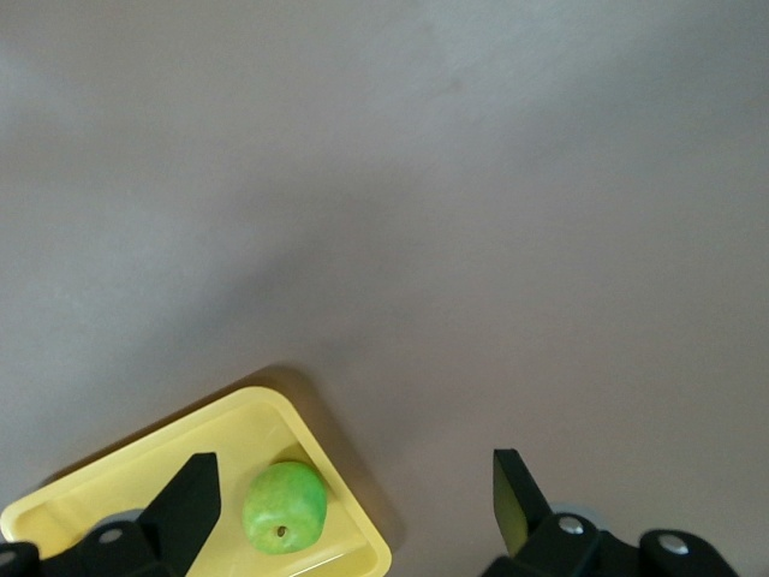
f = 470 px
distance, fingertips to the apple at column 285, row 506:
0.30 m
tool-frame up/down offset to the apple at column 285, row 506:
down 0.16 m
